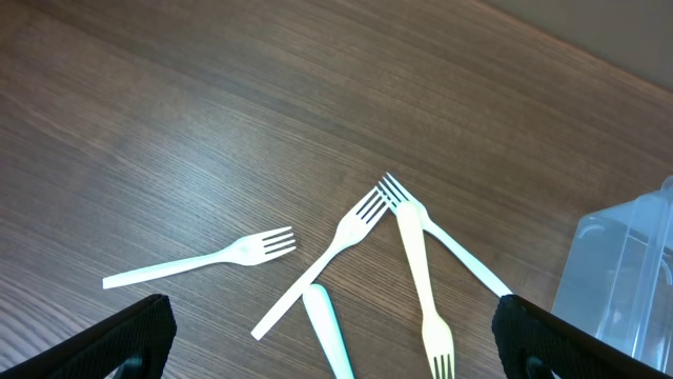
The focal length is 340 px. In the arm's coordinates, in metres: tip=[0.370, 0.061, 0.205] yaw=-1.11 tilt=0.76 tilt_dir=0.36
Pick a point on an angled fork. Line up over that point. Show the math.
Angled fork: at (253, 251)
Spot straight below the gripper: (312, 299)
Gap right in the image ≈ -0.053 m
Gap up in the image ≈ 0.041 m
Image right, in the arm's axes = (cos(yaw), sin(yaw)) = (cos(-1.11), sin(-1.11)) = (0.445, -0.896)
Image up, in the arm's axes = (-sin(yaw), cos(yaw)) = (0.896, 0.445)
Move = gap right × image right + gap up × image up = -0.053 × (0.445, -0.896) + 0.041 × (0.896, 0.445) = (0.013, 0.066) m
Target = tip + move = (0.370, 0.061) + (0.013, 0.066) = (0.383, 0.127) m
Length of the move = √(0.013² + 0.066²) = 0.067 m
Lined up to begin with (within 0.02 m)? 0.067 ≥ 0.02, so no
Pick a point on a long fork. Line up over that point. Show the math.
Long fork: at (361, 219)
Spot straight below the gripper: (312, 299)
Gap right in the image ≈ 0.045 m
Gap up in the image ≈ 0.073 m
Image right, in the arm's axes = (cos(yaw), sin(yaw)) = (cos(-1.11), sin(-1.11)) = (0.445, -0.896)
Image up, in the arm's axes = (-sin(yaw), cos(yaw)) = (0.896, 0.445)
Move = gap right × image right + gap up × image up = 0.045 × (0.445, -0.896) + 0.073 × (0.896, 0.445) = (0.085, -0.008) m
Target = tip + move = (0.370, 0.061) + (0.085, -0.008) = (0.455, 0.053) m
Length of the move = √(0.085² + (-0.008)²) = 0.085 m
Lined up to begin with (within 0.02 m)? 0.085 ≥ 0.02, so no
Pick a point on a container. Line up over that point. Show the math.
Container: at (613, 300)
Spot straight below the gripper: (312, 299)
Gap right in the image ≈ 0.231 m
Gap up in the image ≈ 0.000 m
Image right, in the arm's axes = (cos(yaw), sin(yaw)) = (cos(-1.11), sin(-1.11)) = (0.445, -0.896)
Image up, in the arm's axes = (-sin(yaw), cos(yaw)) = (0.896, 0.445)
Move = gap right × image right + gap up × image up = 0.231 × (0.445, -0.896) + 0.000 × (0.896, 0.445) = (0.103, -0.207) m
Target = tip + move = (0.370, 0.061) + (0.103, -0.207) = (0.473, -0.146) m
Length of the move = √(0.103² + (-0.207)²) = 0.231 m
Lined up to begin with (within 0.02 m)? 0.231 ≥ 0.02, so no
